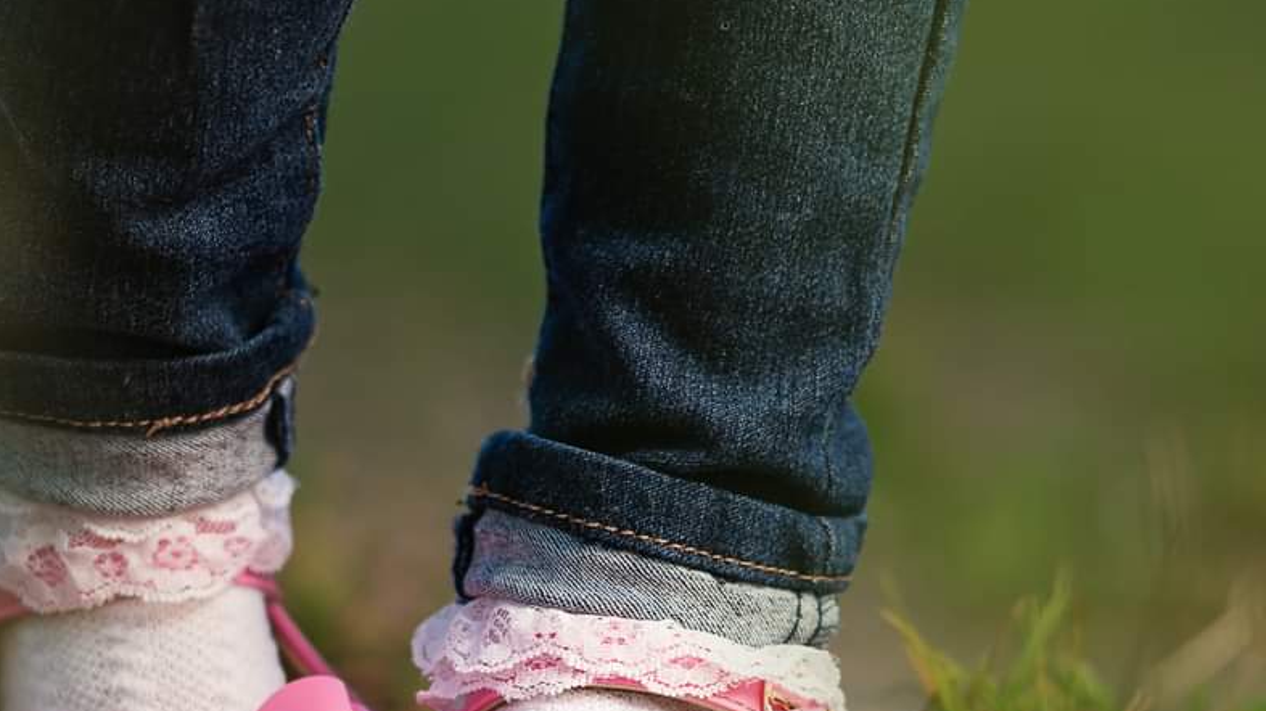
Query: Guess how far the white sock near 135,673 is from the lens.
Options: 36.8 centimetres | 66.9 centimetres
Result: 66.9 centimetres
Query: Whats the length of the pink lace ruffle near 600,657
Options: 6.8 centimetres | 3.9 centimetres
Result: 6.8 centimetres
Query: how far away is the rolled jean cuff near 647,544 from the camera in this shot
Options: 64.6 centimetres | 116.1 centimetres
Result: 64.6 centimetres
